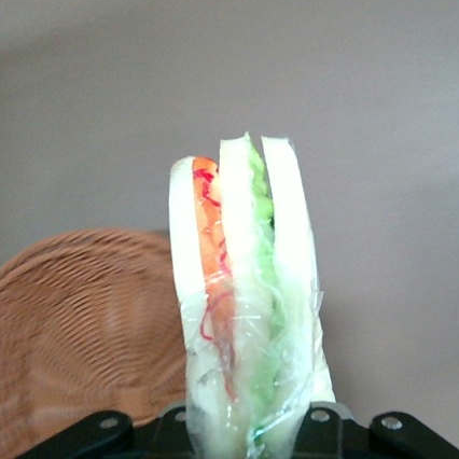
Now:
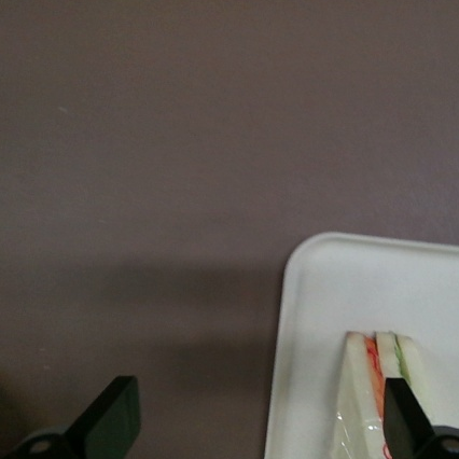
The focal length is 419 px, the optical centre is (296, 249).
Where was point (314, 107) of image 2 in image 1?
out of view
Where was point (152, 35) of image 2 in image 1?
out of view
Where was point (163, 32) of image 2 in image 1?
out of view
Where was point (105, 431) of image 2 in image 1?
on the gripper
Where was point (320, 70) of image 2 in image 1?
out of view
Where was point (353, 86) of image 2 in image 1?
out of view
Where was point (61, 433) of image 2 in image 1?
on the gripper
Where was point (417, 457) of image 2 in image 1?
on the gripper
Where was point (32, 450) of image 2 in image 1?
on the gripper
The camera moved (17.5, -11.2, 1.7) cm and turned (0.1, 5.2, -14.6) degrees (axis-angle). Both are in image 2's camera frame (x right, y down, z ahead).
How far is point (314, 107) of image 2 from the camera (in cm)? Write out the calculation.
Match in image 1: out of view, so can't triangulate
Depth: about 30.2 cm
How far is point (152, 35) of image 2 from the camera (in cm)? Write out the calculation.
Match in image 1: out of view, so can't triangulate
Depth: about 30.9 cm
